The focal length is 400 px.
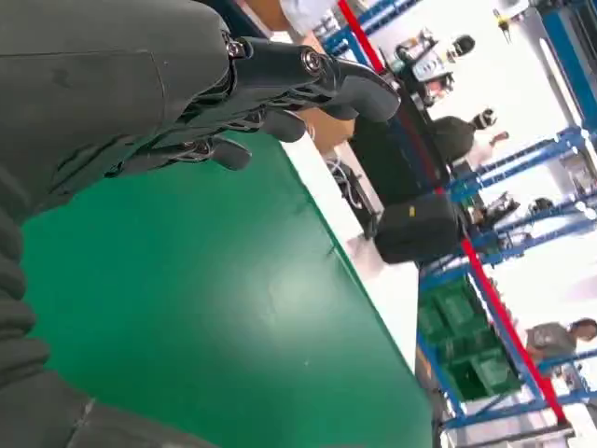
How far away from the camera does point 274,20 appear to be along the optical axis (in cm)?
115.5

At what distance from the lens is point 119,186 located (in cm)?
42.0

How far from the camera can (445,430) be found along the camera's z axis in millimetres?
2909

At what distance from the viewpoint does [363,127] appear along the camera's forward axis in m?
1.831
